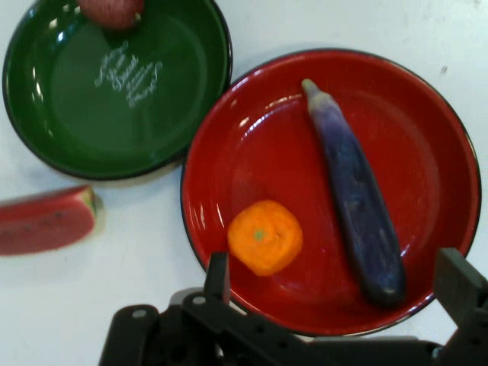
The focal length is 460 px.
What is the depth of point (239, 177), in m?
0.429
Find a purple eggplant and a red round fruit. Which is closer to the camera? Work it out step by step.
Purple eggplant: at (356, 200), depth: about 37.9 cm
Red round fruit: at (113, 11), depth: about 42.7 cm
Depths: 37.9 < 42.7
Closer: purple eggplant
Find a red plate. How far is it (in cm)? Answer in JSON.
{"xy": [428, 153], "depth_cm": 40.8}
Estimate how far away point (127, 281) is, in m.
0.424
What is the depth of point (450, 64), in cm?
42.8
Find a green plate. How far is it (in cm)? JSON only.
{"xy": [85, 130], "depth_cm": 45.8}
